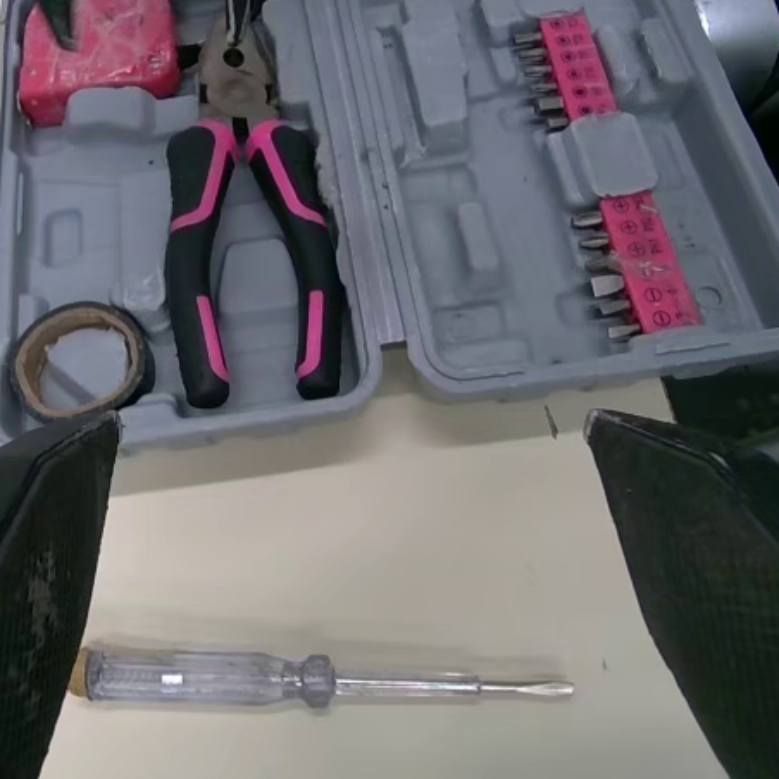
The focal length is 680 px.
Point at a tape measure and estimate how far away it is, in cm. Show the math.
Position in the image: (97, 38)
Edges: (22, 60), (172, 22)
Span in the image = √((172 - 22)² + (60 - 22)²) = 155 px
Real span ≈ 5.8 cm
Distance from the camera = focal length · real span / span in the image = 680 · 5.8 / 155 = 25.4 cm
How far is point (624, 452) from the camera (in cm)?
9.1
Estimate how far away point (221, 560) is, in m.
0.198
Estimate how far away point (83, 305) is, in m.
0.215
